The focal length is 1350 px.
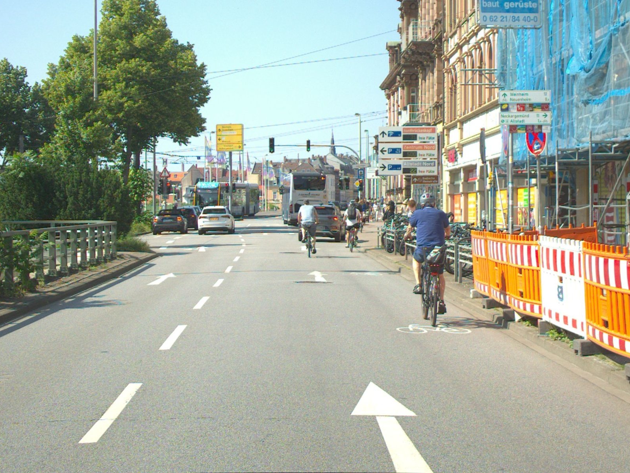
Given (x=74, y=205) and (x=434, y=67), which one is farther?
(x=434, y=67)

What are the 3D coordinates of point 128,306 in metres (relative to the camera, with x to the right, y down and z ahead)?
(-3.05, 1.14, 22.11)

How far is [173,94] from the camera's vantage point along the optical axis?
238 feet

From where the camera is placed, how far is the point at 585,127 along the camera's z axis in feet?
90.4

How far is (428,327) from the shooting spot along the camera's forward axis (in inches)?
711

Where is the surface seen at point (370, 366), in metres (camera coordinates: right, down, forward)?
(0.55, 1.29, 13.45)

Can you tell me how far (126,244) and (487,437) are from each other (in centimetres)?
3000

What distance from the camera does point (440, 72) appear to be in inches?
2894

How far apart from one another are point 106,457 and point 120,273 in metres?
23.7

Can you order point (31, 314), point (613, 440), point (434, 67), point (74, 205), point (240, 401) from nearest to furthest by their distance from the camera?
1. point (613, 440)
2. point (240, 401)
3. point (31, 314)
4. point (74, 205)
5. point (434, 67)

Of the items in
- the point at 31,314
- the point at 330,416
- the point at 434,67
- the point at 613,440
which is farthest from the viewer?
the point at 434,67

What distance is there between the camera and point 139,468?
8170 mm

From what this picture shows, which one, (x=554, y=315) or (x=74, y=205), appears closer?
(x=554, y=315)

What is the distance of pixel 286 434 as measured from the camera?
30.6 ft

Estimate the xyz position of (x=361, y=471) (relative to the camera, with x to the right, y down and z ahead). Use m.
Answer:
(0.27, 1.38, 8.01)

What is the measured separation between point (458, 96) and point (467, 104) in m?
2.56

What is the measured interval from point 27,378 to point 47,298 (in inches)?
417

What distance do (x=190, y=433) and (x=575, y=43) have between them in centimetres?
2071

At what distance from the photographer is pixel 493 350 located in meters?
15.3

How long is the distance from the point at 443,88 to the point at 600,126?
1784 inches

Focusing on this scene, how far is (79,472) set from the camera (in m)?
8.04

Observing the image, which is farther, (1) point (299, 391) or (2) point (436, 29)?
(2) point (436, 29)

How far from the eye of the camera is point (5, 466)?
27.0 ft
